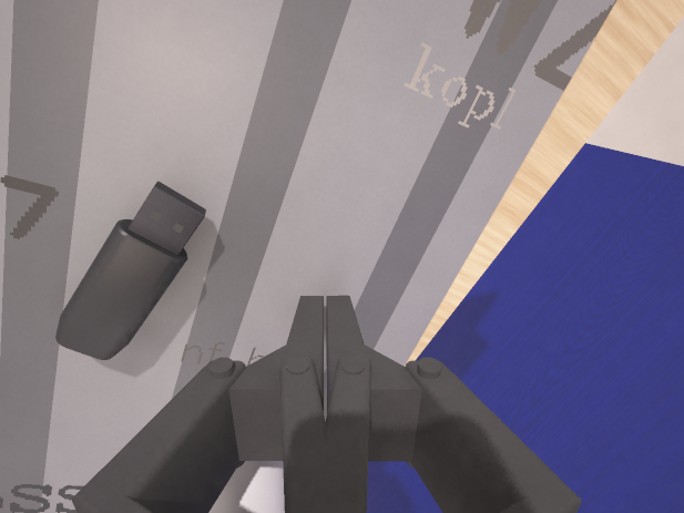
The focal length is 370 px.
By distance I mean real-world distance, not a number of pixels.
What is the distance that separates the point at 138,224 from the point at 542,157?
10.4 cm

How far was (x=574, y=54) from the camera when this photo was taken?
9.4cm

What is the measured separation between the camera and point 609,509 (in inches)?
11.94

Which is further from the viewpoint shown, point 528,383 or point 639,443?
point 528,383

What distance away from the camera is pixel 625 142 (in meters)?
0.991

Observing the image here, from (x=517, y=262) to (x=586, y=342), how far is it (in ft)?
0.413

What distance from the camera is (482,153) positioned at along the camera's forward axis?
10.0 centimetres

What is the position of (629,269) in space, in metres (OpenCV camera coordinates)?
(0.262, 0.012, 0.357)

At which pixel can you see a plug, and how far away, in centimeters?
[129,275], 8.2 centimeters

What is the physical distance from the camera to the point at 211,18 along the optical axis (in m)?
0.072

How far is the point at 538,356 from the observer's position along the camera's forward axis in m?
0.397

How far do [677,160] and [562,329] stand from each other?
1.012 meters

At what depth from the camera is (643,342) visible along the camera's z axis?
12.86 inches

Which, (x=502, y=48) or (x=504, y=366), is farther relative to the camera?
(x=504, y=366)

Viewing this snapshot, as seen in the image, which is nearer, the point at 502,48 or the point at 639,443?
the point at 502,48

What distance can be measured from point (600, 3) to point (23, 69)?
4.85 inches

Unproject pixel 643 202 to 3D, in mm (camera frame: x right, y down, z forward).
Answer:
(283, -51, 369)

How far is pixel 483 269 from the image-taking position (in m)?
0.119
